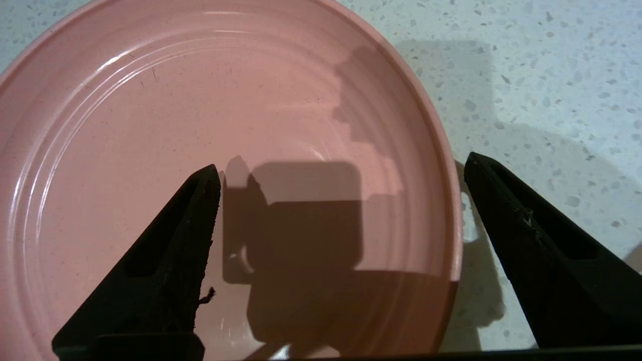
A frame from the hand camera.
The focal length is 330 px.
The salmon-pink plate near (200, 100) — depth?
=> About 14.8 centimetres.
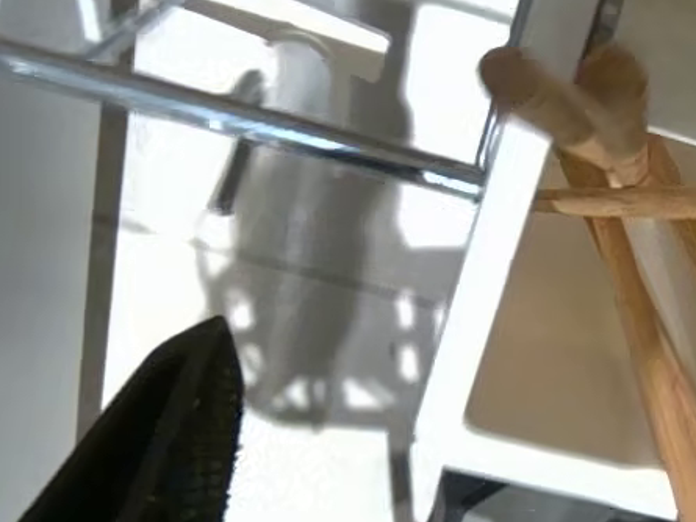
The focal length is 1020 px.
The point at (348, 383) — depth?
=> About 106.0 centimetres.
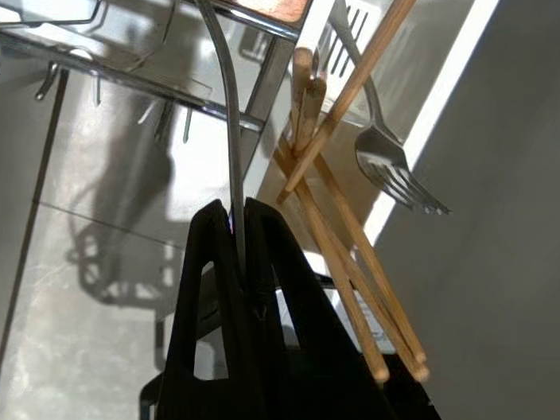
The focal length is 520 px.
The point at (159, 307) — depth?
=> About 108.0 centimetres.
